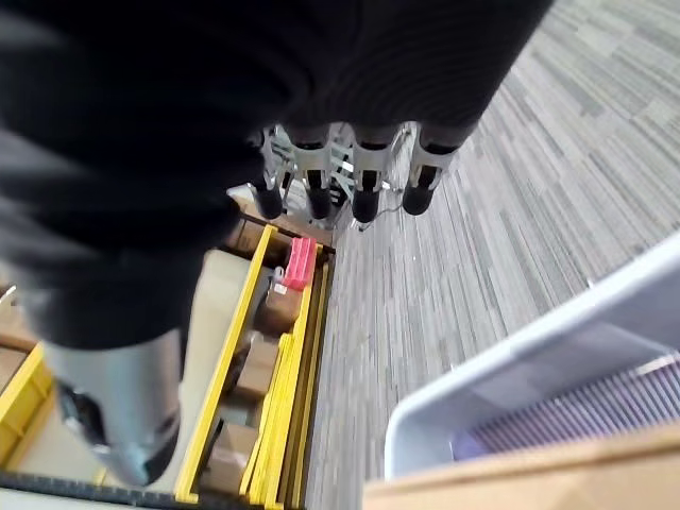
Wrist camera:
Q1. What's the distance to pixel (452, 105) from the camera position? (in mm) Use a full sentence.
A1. The camera sees pixel (452, 105) at a depth of 86 millimetres.

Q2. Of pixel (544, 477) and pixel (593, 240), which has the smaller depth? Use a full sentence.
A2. Of pixel (544, 477) and pixel (593, 240), the shallower in depth is pixel (544, 477).

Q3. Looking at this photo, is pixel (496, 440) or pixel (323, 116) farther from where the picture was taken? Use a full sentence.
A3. For pixel (496, 440) versus pixel (323, 116), the deeper object is pixel (496, 440).

